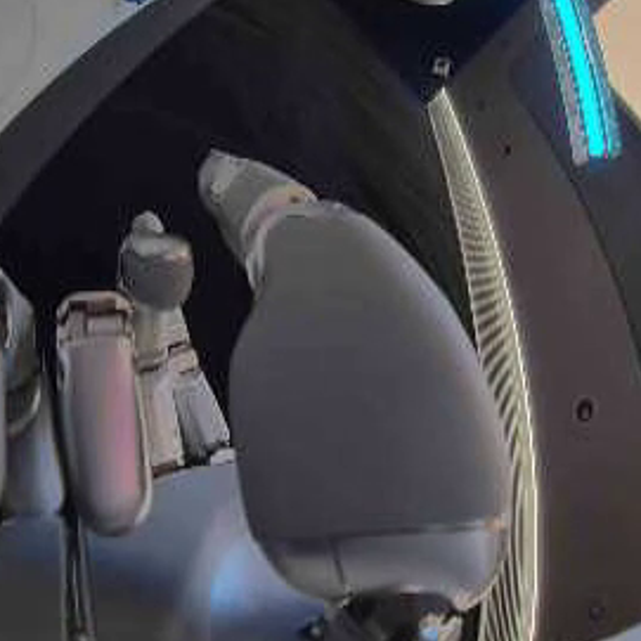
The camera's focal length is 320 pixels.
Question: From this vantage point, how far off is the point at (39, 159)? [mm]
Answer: Around 195 millimetres.

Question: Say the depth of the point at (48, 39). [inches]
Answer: Close to 4.6 inches.

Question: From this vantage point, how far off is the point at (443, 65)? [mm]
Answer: 2500 millimetres.

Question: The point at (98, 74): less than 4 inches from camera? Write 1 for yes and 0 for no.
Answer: 0

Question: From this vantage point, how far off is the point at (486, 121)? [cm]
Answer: Roughly 208.9 centimetres from the viewpoint.

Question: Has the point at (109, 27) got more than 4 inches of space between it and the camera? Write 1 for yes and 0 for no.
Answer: 1

